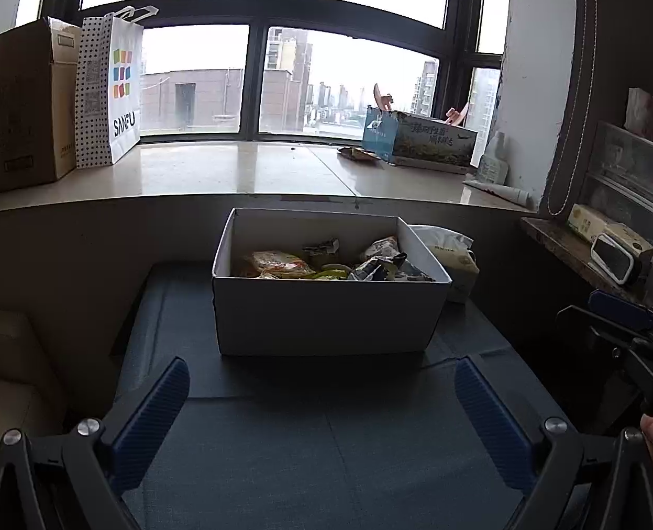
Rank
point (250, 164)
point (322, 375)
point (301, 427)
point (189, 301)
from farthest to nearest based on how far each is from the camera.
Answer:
1. point (250, 164)
2. point (189, 301)
3. point (322, 375)
4. point (301, 427)

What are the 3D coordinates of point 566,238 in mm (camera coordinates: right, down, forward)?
(614, -66, 655)

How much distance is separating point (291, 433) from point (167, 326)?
0.775ft

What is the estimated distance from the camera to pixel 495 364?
1.405 feet

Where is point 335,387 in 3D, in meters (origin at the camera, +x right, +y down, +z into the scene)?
(0.012, 0.149, 0.373)

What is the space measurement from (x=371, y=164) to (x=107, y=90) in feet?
2.40

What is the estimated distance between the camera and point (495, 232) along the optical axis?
732 mm

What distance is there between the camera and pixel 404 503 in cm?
24.7

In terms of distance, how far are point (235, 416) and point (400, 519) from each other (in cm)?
20.6

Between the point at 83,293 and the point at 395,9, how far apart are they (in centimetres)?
128.0

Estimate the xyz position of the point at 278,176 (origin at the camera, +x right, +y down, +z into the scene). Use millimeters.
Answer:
(-100, -184, 648)

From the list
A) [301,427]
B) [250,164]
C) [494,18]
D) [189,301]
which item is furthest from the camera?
[494,18]

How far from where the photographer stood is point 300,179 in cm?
65.4

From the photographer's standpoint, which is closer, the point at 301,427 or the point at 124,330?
the point at 301,427

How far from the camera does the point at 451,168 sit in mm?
964

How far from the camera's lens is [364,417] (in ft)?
1.11

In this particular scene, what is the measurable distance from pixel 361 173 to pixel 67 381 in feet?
3.18

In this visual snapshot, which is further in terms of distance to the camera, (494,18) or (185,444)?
(494,18)

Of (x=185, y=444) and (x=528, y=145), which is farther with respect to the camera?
(x=528, y=145)

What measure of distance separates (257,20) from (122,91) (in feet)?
1.56

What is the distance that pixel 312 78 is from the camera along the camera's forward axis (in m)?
0.97

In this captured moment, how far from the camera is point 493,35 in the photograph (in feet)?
2.76

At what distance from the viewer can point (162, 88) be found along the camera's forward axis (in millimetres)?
852
